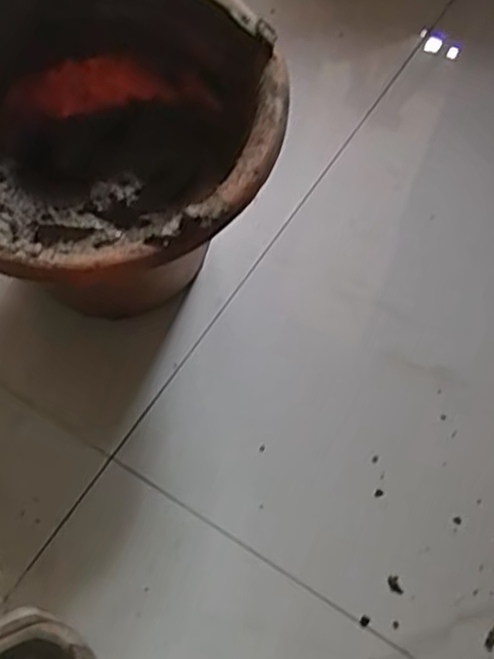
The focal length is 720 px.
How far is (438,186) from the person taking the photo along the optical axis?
0.658m

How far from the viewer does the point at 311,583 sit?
1.660ft

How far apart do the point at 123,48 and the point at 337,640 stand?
45.9 centimetres

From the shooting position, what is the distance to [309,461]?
0.549 metres

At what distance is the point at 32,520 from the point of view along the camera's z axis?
51.6cm

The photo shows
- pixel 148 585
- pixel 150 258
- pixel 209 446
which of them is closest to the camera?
pixel 150 258

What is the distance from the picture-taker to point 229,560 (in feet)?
1.672

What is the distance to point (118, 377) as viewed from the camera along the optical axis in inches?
22.85

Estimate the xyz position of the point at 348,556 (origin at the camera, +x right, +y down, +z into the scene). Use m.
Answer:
(0.075, 0.168, 0.518)

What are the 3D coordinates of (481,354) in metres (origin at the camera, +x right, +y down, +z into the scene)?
(0.191, 0.023, 0.594)

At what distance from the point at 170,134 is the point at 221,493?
0.282 metres

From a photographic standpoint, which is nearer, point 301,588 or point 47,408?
point 301,588

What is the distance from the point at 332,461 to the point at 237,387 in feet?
0.313

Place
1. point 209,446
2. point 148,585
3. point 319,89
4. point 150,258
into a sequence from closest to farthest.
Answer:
point 150,258 → point 148,585 → point 209,446 → point 319,89

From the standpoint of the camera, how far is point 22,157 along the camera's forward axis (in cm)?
63.4

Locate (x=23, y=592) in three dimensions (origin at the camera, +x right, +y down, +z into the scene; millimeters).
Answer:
(-159, 187, 490)

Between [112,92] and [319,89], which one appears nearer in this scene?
[112,92]

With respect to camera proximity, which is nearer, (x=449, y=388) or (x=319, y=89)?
(x=449, y=388)

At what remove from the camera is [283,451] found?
0.551 m

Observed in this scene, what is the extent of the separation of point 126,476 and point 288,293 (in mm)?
199

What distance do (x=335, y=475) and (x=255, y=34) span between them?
314 millimetres

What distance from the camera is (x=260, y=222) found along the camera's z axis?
62.3 cm

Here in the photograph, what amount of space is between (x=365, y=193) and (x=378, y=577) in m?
0.329
